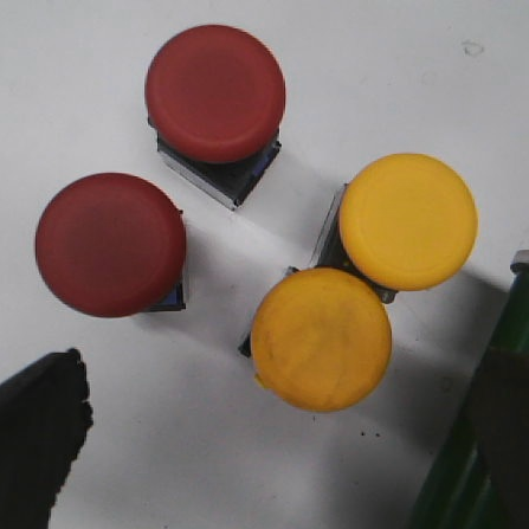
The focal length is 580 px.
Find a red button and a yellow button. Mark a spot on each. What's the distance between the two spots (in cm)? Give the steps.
Red button: pixel (110, 236), depth ≈ 15.1 cm
Yellow button: pixel (321, 330), depth ≈ 15.4 cm
Difference across the image ≈ 6.0 cm
Depth difference = 15.4 - 15.1 = 0.3 cm
Straight-line distance = √(difference across the image² + depth difference²) = √(6.0² + 0.3²) = 6.0 cm
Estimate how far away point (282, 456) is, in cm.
22.3
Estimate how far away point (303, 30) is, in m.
0.240
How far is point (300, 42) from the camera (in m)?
0.239
